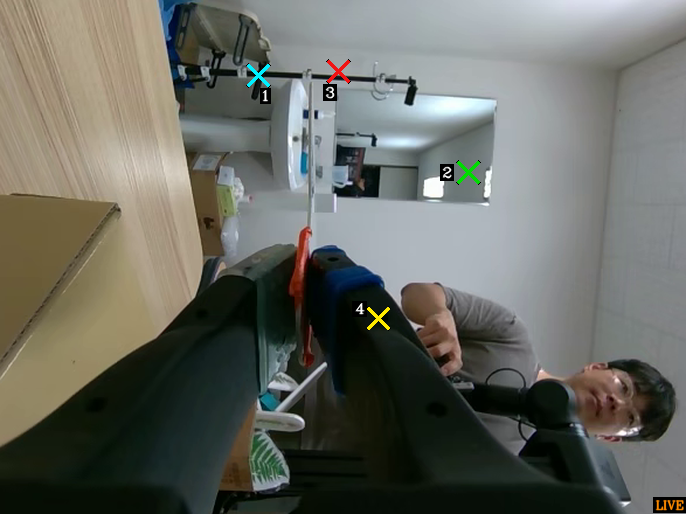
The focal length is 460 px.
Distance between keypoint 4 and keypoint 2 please approx. 8.9 feet
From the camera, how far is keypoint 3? approx. 8.1 feet
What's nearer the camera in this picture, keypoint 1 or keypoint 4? keypoint 4
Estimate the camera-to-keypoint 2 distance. approx. 8.7 feet
